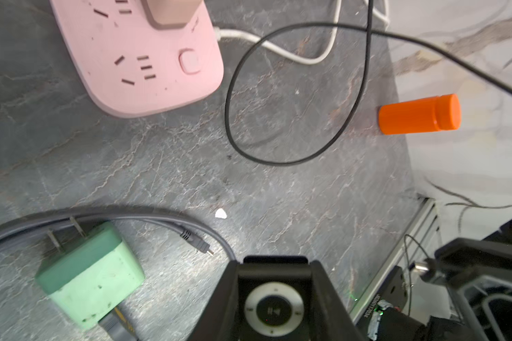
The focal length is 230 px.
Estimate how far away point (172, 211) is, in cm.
19.7
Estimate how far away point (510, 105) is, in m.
0.43
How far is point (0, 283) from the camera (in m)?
0.14
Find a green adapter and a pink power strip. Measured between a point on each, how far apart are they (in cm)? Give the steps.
Green adapter: at (92, 275), depth ≈ 14.2 cm
Pink power strip: at (147, 70), depth ≈ 16.1 cm
Gap in the image plane ≈ 12.7 cm
Depth gap = 16.1 - 14.2 = 1.9 cm
Straight-line distance = √(gap in the image plane² + depth gap²) = √(12.7² + 1.9²) = 12.8 cm
